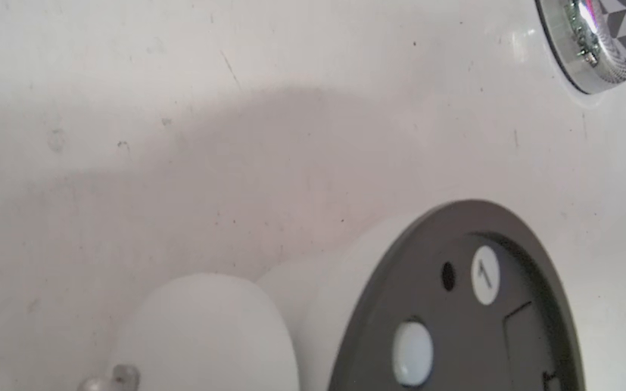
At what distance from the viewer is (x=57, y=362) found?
100 mm

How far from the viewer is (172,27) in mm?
139

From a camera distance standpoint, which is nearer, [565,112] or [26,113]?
[26,113]

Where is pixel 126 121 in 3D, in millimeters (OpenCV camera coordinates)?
(-47, -17, 123)

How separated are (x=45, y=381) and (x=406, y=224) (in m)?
0.083

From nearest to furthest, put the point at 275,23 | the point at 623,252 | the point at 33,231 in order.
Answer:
the point at 33,231 < the point at 275,23 < the point at 623,252

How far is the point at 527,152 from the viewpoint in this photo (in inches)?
12.60

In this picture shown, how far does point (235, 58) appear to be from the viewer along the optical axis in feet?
0.510

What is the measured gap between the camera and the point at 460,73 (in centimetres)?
26.8

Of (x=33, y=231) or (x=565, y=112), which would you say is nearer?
(x=33, y=231)

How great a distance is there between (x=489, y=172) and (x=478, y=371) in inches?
6.72

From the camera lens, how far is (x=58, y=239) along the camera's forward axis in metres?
0.105

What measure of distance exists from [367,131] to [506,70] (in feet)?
0.454

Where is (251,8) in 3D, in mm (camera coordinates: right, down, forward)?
(-20, -53, 164)

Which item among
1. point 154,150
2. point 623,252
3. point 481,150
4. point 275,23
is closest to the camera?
point 154,150

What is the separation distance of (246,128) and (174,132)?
0.027m

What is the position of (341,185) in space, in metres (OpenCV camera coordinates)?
(0.008, -0.002, 0.187)

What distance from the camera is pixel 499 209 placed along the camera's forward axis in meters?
0.138

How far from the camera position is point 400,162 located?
220mm

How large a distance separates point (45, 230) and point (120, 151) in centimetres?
2.7

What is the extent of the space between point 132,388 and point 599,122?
40.7 centimetres

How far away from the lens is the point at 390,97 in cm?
21.9
